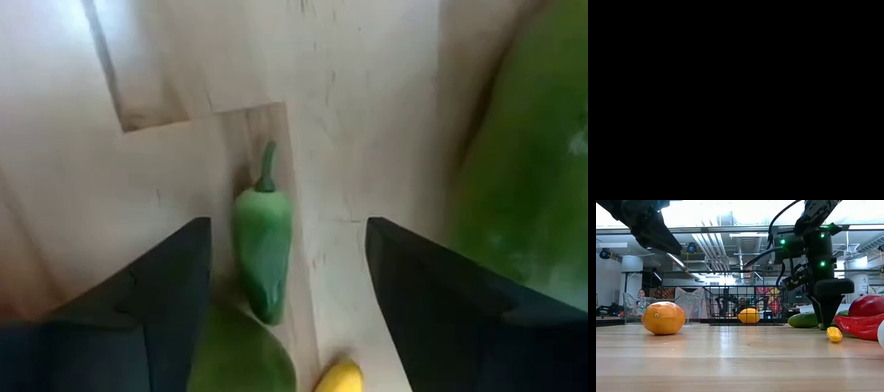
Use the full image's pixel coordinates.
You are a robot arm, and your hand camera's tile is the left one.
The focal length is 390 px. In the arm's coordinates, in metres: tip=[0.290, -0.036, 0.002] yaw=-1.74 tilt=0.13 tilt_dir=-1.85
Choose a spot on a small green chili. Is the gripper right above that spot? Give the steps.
Small green chili: pixel (263, 241)
Where the gripper would land: (295, 231)
Gap right in the picture ≈ -0.010 m
Gap up in the picture ≈ 0.000 m
Picture right, in the arm's axes = (cos(yaw), sin(yaw)) = (cos(-1.74), sin(-1.74)) = (-0.168, -0.986)
Picture up, in the arm's axes = (-sin(yaw), cos(yaw)) = (0.986, -0.168)
Move = gap right × picture right + gap up × picture up = -0.010 × (-0.168, -0.986) + 0.000 × (0.986, -0.168) = (0.002, 0.010) m
New position = tip + move = (0.290, -0.036) + (0.002, 0.010) = (0.292, -0.026) m
Distance to move = √(0.002² + 0.010²) = 0.010 m
Lined up (within 0.02 m)? 0.010 < 0.02, so yes
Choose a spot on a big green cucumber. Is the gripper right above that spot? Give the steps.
Big green cucumber: pixel (565, 139)
Where the gripper would land: (295, 231)
Gap right in the picture ≈ 0.059 m
Gap up in the picture ≈ 0.032 m
Picture right, in the arm's axes = (cos(yaw), sin(yaw)) = (cos(-1.74), sin(-1.74)) = (-0.168, -0.986)
Picture up, in the arm's axes = (-sin(yaw), cos(yaw)) = (0.986, -0.168)
Move = gap right × picture right + gap up × picture up = 0.059 × (-0.168, -0.986) + 0.032 × (0.986, -0.168) = (0.022, -0.064) m
New position = tip + move = (0.290, -0.036) + (0.022, -0.064) = (0.312, -0.100) m
Distance to move = √(0.022² + (-0.064)²) = 0.068 m
Lined up (within 0.02 m)? 0.068 ≥ 0.02, so no
